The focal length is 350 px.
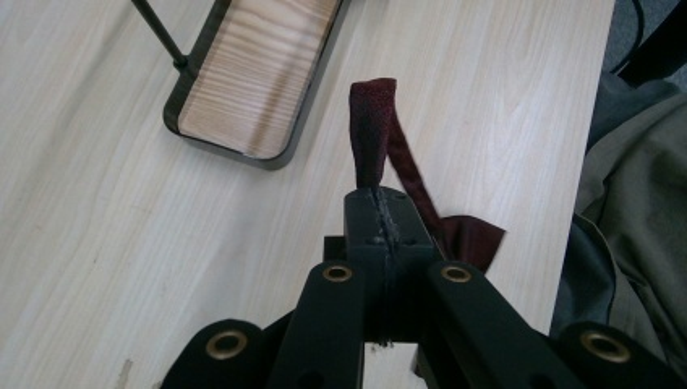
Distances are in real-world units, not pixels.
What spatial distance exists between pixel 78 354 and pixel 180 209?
4.90 inches

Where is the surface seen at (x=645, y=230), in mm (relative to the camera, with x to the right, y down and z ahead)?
(274, 33, 316)

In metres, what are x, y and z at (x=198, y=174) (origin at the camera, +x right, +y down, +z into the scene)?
(-0.116, -0.016, 0.280)

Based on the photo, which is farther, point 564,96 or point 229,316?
point 564,96

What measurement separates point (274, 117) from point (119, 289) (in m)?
0.176

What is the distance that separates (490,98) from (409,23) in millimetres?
97

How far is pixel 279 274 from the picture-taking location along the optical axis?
0.267m

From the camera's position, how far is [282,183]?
0.919 ft

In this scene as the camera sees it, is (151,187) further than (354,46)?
No

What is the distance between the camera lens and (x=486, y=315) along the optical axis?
2.41 inches

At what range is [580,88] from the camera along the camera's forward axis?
302 millimetres

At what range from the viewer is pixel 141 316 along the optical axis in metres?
0.259

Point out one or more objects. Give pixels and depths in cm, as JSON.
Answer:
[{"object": "bow", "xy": [473, 239], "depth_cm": 27.0}, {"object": "strap", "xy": [373, 122], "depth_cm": 12.4}]

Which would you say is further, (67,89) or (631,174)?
(631,174)

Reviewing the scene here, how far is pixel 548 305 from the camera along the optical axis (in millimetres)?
265

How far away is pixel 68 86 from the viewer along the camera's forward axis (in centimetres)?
29.3

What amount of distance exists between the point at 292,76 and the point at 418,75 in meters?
0.107

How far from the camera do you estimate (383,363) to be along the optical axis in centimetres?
25.6
